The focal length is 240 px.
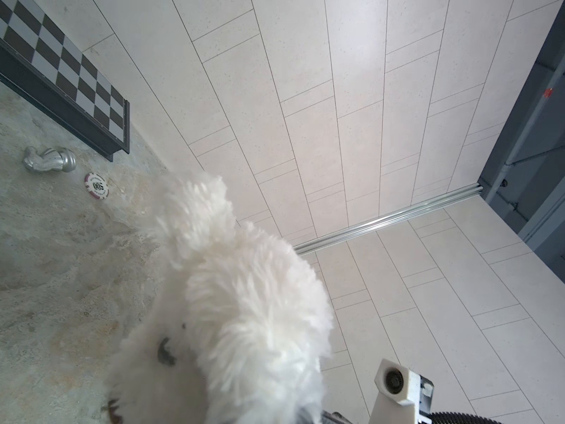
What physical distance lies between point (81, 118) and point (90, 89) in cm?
6.1

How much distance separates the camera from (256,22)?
477 millimetres

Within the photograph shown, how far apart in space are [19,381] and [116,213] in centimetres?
23.7

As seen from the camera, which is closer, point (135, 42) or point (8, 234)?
point (8, 234)

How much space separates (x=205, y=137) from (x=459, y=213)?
0.926 metres

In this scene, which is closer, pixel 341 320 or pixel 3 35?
pixel 3 35

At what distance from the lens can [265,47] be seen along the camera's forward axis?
0.508 m

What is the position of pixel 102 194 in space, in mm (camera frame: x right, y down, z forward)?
(-287, -26, 355)

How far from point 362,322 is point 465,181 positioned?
613mm

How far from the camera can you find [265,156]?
2.236 ft

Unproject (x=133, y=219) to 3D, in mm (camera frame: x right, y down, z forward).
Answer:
(-273, 14, 410)

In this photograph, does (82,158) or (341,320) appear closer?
(82,158)

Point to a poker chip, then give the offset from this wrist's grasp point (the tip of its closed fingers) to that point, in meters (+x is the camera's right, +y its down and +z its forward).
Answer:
[96, 185], offset (-0.285, -0.095, 0.261)

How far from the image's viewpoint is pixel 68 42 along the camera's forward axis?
351mm

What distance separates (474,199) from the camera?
945 millimetres

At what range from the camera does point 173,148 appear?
600 millimetres

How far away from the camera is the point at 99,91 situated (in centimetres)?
38.3

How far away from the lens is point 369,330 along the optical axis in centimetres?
76.8
